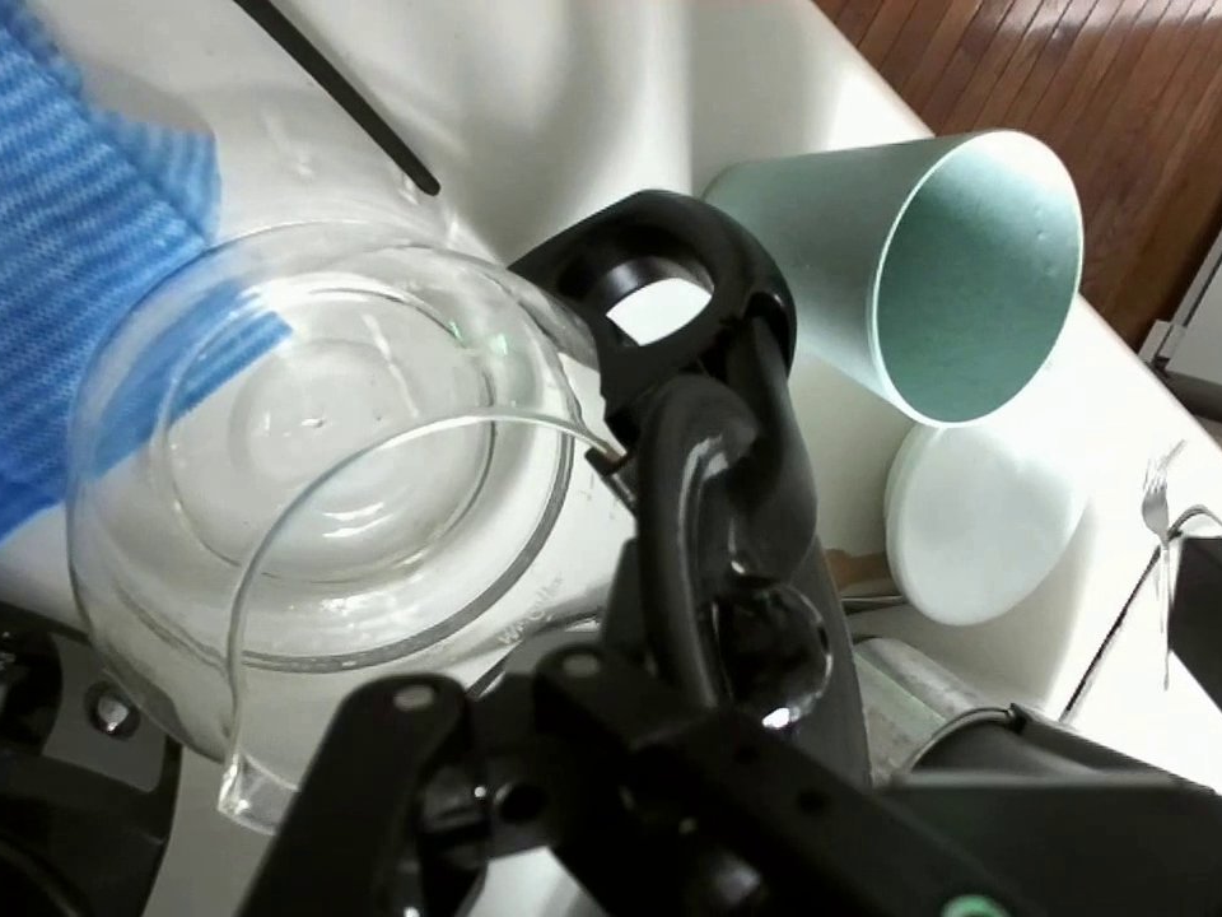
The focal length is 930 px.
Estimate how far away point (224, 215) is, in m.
0.274
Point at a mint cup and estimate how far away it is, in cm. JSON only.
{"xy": [923, 231], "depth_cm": 33.6}
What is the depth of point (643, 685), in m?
0.110
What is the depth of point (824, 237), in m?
0.282
